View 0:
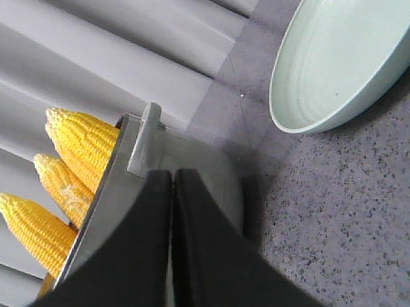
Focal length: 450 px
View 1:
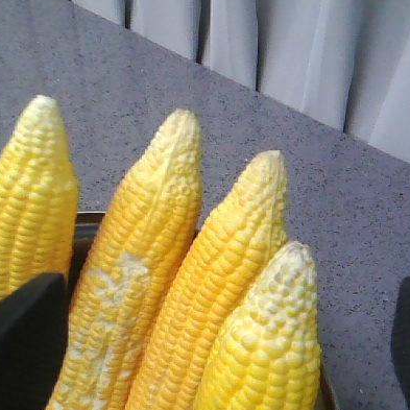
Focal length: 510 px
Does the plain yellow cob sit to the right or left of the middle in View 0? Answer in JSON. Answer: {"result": "left"}
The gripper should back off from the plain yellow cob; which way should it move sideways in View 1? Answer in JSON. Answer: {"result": "right"}
